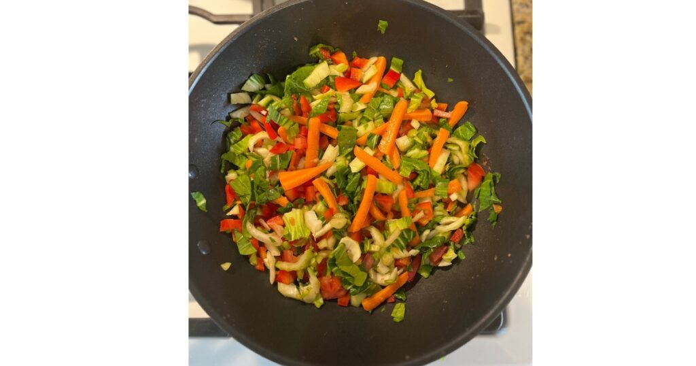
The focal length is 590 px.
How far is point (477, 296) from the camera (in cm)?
51.5
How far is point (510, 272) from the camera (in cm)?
50.1
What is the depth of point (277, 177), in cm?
54.7
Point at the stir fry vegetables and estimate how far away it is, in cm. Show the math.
Position in the image: (351, 179)
Opposite edges: (226, 150), (497, 215)
Size in pixels = sqrt((497 - 226)^2 + (215 - 150)^2) = 279 px
Real size: about 26.0 cm
Distance from the camera = focal length * real size / size in pixels = 590 * 26.0 / 279 = 55.0 cm
